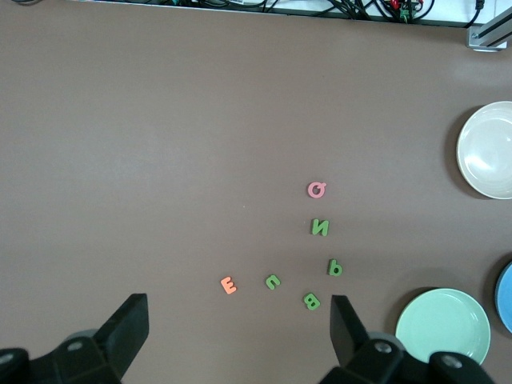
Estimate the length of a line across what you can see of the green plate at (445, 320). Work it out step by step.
Real span ≈ 18.6 cm
Edge pixels: (398, 324), (489, 327)
Apparent span = √((489 - 398)² + (327 - 324)²) = 91 px
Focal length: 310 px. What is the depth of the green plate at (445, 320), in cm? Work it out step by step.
Depth = focal length × real span / apparent span = 310 × 18.6 / 91 = 63.4 cm
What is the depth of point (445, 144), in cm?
64.2
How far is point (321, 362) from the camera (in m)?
0.639
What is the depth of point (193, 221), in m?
0.621
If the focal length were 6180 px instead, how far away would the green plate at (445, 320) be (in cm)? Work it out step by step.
Depth = focal length × real span / apparent span = 6180 × 18.6 / 91 = 1263.2 cm
